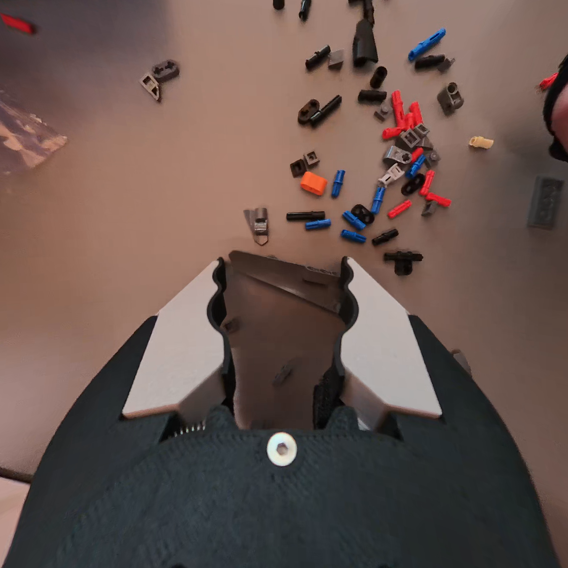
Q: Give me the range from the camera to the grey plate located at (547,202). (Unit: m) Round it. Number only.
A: 0.16
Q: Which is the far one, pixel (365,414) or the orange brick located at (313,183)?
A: orange brick located at (313,183)
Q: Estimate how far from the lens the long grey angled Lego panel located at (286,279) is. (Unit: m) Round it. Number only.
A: 0.15
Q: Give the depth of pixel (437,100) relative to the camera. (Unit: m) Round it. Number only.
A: 0.15
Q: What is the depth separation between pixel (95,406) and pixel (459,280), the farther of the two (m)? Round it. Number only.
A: 0.10
